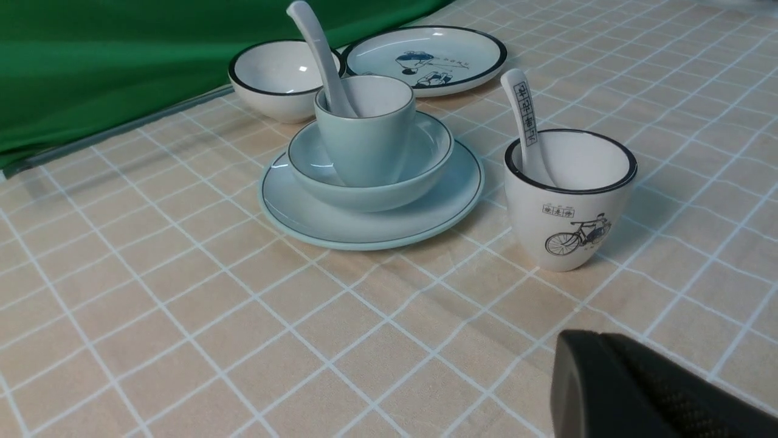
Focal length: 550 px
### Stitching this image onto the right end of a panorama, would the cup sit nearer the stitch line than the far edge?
no

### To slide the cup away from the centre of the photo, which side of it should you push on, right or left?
left

